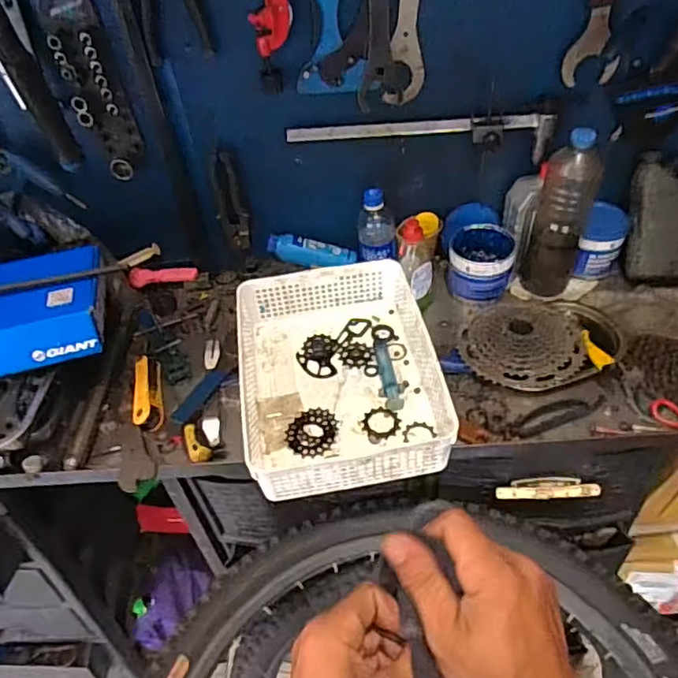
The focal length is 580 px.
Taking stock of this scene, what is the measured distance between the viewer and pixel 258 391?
80.5 cm

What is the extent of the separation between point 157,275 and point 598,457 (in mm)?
768

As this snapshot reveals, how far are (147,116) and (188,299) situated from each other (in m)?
0.301

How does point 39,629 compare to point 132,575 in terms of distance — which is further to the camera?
point 132,575

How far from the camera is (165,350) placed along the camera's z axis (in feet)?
2.986

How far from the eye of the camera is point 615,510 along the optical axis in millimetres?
884

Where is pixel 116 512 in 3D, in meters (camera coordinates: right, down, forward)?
(-0.477, 0.372, 1.239)

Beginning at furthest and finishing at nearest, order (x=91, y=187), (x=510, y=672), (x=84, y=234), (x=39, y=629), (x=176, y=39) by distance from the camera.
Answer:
(x=39, y=629), (x=84, y=234), (x=91, y=187), (x=176, y=39), (x=510, y=672)

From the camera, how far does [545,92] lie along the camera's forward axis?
0.825 meters

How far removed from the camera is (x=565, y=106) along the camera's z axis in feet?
2.755

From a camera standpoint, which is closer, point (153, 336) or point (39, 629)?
point (153, 336)

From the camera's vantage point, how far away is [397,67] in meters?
0.800

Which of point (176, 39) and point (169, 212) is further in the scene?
point (169, 212)

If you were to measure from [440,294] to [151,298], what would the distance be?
50.1 centimetres

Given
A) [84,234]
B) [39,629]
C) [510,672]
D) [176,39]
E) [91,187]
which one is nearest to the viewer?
[510,672]

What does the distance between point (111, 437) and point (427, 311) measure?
526 millimetres

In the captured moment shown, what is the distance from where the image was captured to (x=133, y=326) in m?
0.943

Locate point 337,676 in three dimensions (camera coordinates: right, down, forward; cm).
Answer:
(-0.1, 18.6, 31.9)

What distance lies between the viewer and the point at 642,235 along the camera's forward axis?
91.0cm

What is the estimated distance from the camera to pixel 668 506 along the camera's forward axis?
921 millimetres

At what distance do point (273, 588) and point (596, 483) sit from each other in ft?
1.521

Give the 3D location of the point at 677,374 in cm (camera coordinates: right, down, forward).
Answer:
(46.3, 4.9, 79.2)

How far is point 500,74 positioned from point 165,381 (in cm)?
65.1
